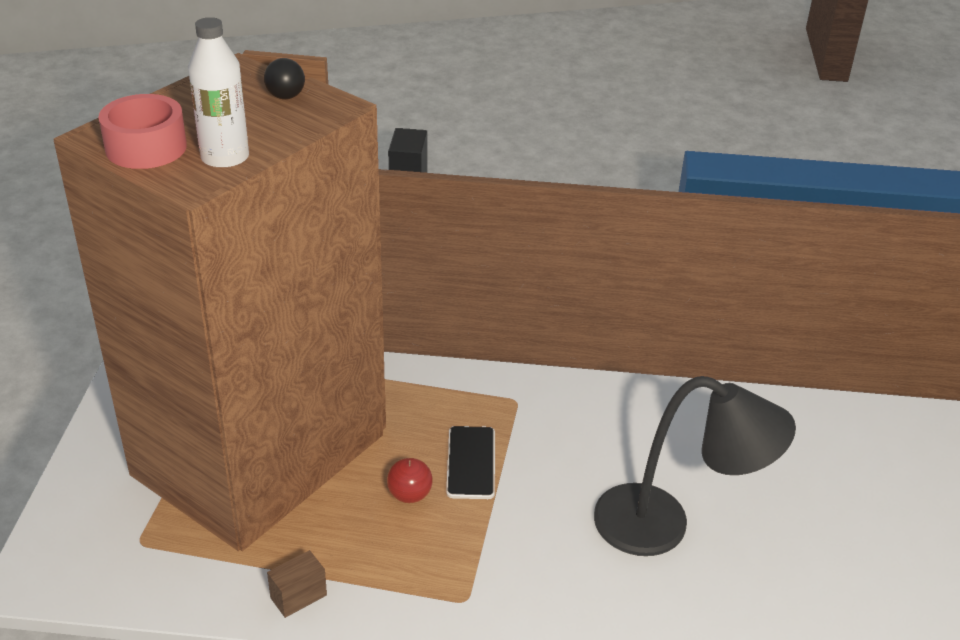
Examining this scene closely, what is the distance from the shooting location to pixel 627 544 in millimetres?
1731

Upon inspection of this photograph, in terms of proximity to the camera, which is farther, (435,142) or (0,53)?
(0,53)

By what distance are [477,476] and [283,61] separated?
0.704m

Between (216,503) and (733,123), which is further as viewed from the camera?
(733,123)

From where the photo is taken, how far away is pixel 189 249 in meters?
1.386

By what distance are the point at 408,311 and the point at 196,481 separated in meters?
0.765

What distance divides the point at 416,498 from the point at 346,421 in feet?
0.526

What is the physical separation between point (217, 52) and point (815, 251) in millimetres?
1257

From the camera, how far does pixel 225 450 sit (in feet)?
5.229

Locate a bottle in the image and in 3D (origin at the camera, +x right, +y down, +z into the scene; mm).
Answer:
(217, 97), at (-304, -258, 1366)

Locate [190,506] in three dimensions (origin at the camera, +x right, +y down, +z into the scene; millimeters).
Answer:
(-429, 276, 1748)

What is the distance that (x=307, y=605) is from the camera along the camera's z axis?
1649mm

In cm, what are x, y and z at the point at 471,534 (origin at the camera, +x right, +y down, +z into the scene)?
(-1.3, 32.0, 175.9)

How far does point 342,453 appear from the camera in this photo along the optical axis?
6.027 feet

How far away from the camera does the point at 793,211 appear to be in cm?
213.4

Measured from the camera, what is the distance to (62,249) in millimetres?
3482

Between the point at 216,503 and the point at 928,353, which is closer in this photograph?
the point at 216,503

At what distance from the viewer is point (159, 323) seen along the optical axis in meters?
1.524
